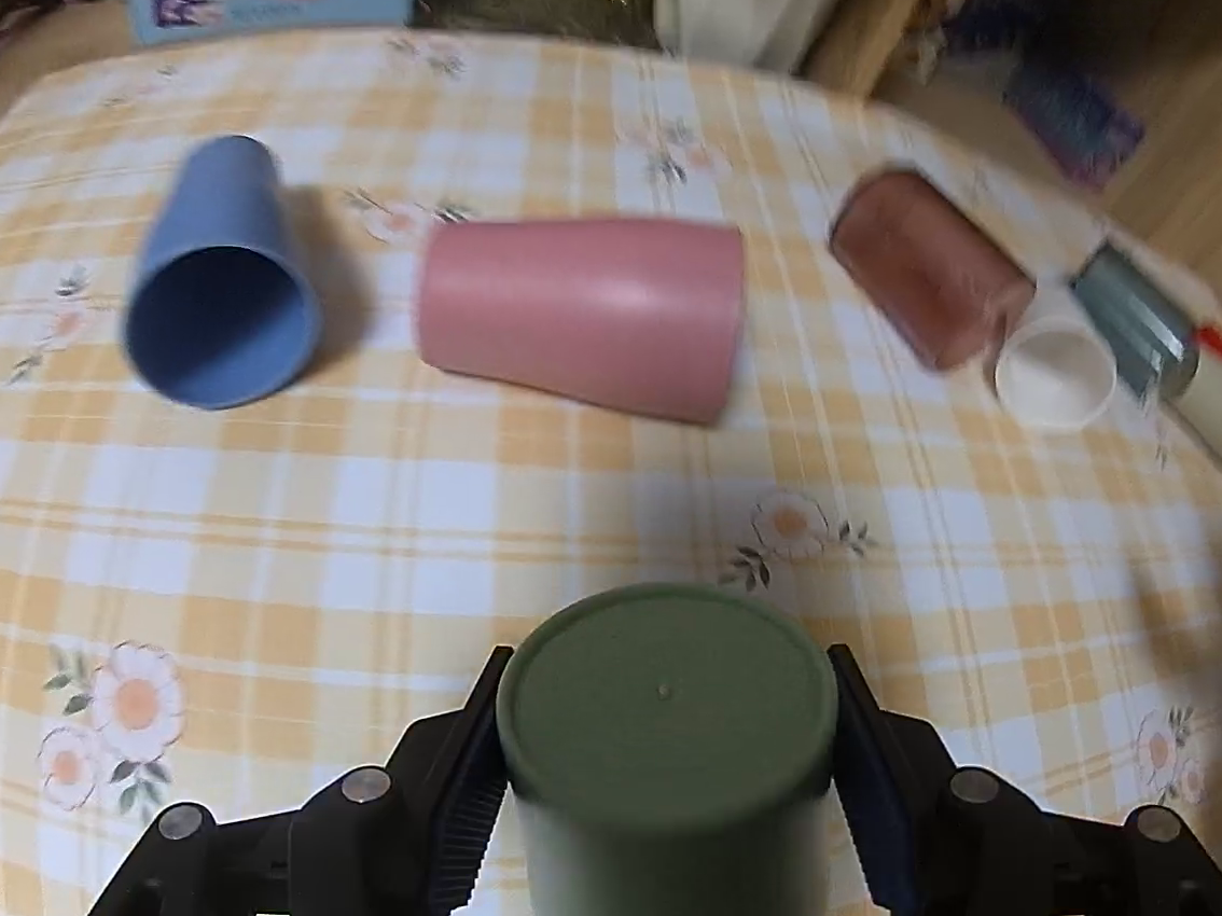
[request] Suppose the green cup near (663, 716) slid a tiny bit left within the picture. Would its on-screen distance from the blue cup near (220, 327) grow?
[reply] no
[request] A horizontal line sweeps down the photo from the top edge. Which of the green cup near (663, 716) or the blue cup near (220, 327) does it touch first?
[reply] the blue cup
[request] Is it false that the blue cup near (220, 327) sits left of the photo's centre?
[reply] no
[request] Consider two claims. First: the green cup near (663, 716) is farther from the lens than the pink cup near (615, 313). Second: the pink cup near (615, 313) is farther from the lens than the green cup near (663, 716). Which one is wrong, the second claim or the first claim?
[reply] the first claim
